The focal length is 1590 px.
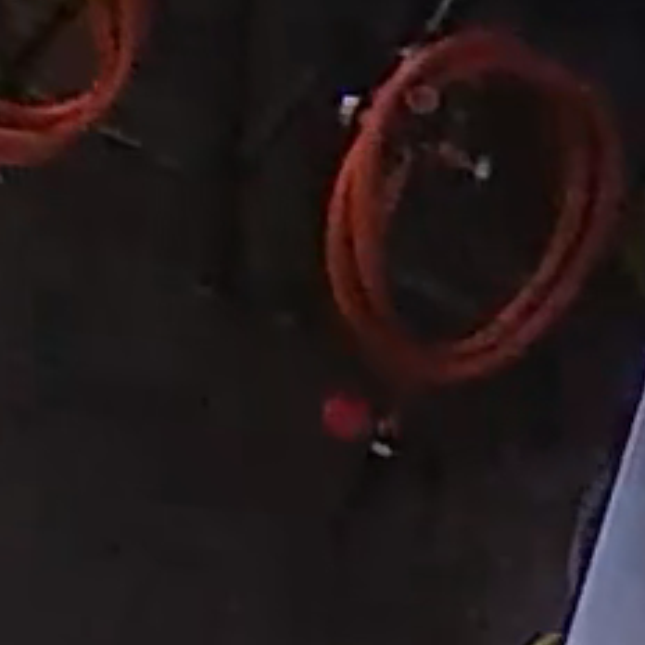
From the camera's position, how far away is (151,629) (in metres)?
1.577

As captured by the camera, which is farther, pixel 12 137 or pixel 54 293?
pixel 54 293

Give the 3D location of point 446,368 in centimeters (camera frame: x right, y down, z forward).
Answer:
(10.7, 4.0, 137.0)

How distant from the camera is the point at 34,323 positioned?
5.428 feet

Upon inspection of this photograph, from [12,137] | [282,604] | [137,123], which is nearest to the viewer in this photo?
[12,137]

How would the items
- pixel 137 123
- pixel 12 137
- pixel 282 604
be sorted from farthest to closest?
1. pixel 137 123
2. pixel 282 604
3. pixel 12 137

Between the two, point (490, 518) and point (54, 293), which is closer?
point (490, 518)

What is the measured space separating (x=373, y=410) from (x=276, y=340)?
0.127 meters

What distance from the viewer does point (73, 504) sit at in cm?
160.0

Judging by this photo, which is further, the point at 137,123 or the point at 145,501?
the point at 137,123

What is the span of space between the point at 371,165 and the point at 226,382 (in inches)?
17.57

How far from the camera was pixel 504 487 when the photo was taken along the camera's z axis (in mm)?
1515

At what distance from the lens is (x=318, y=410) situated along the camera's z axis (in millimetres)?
1586

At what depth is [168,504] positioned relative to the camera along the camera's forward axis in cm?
159.5

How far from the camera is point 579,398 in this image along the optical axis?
149.2cm

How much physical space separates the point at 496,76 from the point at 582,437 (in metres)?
0.416

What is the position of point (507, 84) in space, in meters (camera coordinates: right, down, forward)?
(0.142, -0.182, 1.224)

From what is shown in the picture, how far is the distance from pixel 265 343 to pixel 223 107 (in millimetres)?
636

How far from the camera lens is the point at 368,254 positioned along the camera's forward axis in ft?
4.158

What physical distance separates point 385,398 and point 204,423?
0.614 feet

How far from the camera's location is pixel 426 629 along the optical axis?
1519 millimetres

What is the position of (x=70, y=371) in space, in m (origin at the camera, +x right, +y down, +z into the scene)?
(-0.260, 0.051, 1.638)

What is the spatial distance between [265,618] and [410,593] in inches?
5.86
